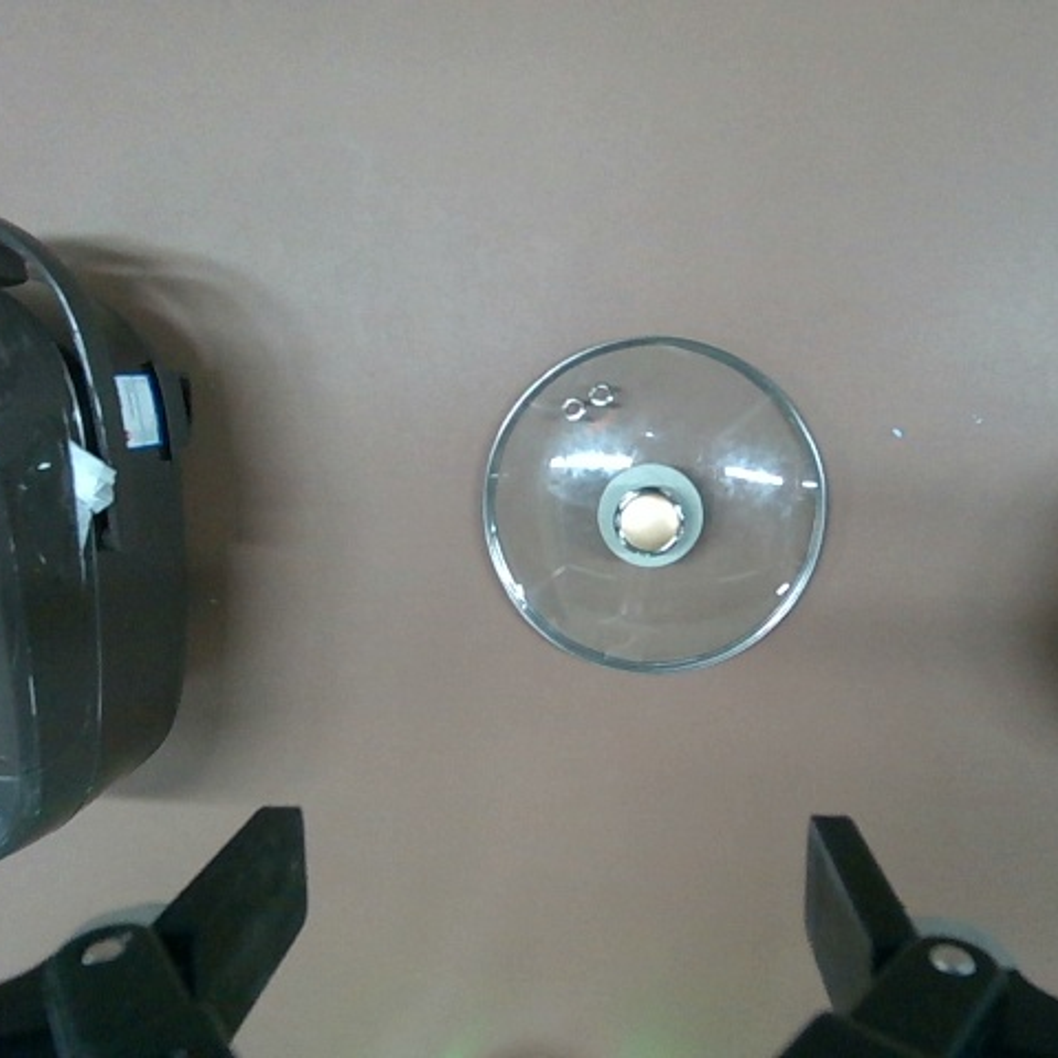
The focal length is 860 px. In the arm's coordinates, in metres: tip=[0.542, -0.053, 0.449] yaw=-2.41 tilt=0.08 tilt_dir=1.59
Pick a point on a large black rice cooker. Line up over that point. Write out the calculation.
Large black rice cooker: at (9, 598)
Where the gripper would land: (627, 543)
Gap right in the picture ≈ -0.321 m
Gap up in the picture ≈ -0.006 m
Picture right, in the arm's axes = (cos(yaw), sin(yaw)) = (cos(-2.41), sin(-2.41)) = (-0.744, -0.668)
Picture up, in the arm's axes = (-sin(yaw), cos(yaw)) = (0.668, -0.744)
Move = gap right × picture right + gap up × picture up = -0.321 × (-0.744, -0.668) + (-0.006) × (0.668, -0.744) = (0.235, 0.219) m
Target = tip + move = (0.542, -0.053) + (0.235, 0.219) = (0.777, 0.166) m
Distance to move = √(0.235² + 0.219²) = 0.321 m
Lined up before moving (within 0.02 m)? 0.321 ≥ 0.02, so no
